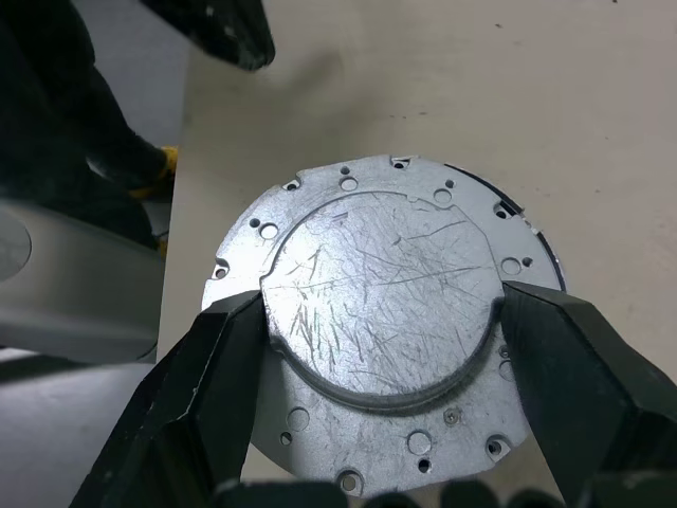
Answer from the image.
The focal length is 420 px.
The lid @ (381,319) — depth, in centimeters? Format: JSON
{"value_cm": 9.5}
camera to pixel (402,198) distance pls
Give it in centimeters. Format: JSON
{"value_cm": 10.7}
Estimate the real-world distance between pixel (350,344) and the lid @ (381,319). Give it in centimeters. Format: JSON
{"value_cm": 0.9}
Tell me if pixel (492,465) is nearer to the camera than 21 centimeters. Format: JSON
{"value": true}
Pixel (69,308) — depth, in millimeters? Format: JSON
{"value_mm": 295}
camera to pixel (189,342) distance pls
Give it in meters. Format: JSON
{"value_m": 0.072}
